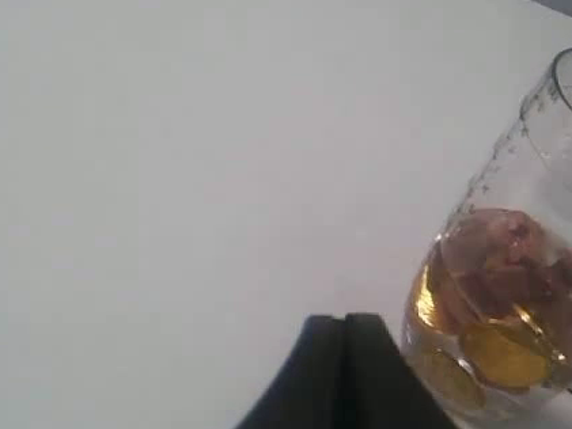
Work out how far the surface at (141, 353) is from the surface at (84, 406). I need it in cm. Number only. 2.9
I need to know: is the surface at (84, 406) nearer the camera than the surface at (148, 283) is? Yep
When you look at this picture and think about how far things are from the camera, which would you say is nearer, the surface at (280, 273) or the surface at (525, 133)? surface at (525, 133)
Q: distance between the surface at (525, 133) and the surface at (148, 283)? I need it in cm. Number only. 16.9
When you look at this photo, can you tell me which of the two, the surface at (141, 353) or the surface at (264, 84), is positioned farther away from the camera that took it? surface at (264, 84)
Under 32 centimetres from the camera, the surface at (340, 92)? Nope
